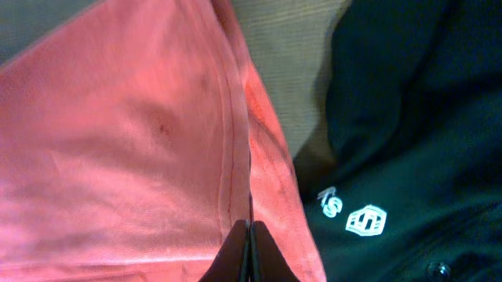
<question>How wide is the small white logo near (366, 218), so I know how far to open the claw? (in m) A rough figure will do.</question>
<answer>0.02 m.</answer>
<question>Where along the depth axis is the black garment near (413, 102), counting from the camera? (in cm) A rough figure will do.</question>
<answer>14 cm.</answer>
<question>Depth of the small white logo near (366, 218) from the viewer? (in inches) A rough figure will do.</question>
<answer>6 in.</answer>
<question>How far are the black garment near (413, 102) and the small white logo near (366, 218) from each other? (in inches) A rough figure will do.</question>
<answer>3 in.</answer>
